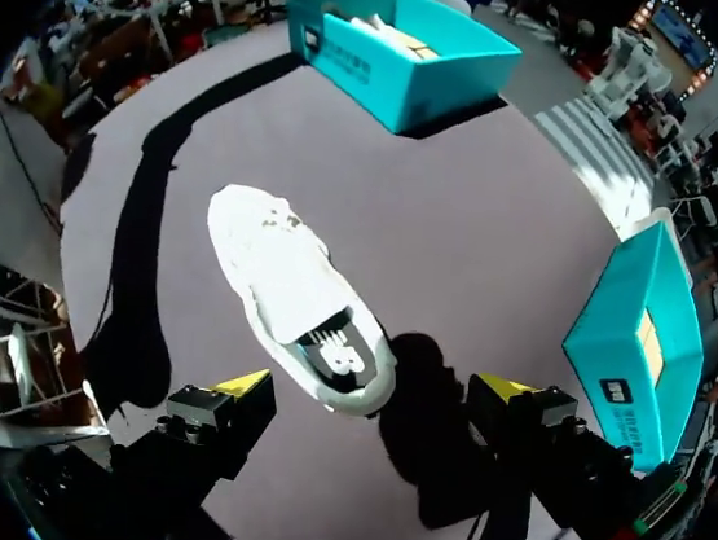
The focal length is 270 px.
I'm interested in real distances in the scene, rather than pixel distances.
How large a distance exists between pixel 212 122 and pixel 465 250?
18.36 inches

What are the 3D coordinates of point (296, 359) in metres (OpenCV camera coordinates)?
(-0.052, 0.074, 0.215)

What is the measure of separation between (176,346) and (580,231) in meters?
0.664

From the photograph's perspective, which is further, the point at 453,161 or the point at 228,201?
the point at 453,161

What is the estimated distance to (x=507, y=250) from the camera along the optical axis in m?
0.348

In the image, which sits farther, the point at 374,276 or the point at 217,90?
the point at 217,90

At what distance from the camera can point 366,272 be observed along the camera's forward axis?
0.324 meters

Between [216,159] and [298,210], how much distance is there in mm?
172

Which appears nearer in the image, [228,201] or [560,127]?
[228,201]

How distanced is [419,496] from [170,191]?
554 mm

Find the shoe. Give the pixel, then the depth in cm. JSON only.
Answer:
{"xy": [303, 295], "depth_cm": 21.1}

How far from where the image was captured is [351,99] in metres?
0.411

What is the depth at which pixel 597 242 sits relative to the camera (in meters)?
0.374

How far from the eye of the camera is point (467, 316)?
31.7cm

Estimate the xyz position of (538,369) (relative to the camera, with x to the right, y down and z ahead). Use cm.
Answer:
(25.0, 13.9, 30.2)

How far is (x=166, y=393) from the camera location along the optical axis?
258 mm

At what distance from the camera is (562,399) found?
5.8cm

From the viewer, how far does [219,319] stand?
293 millimetres
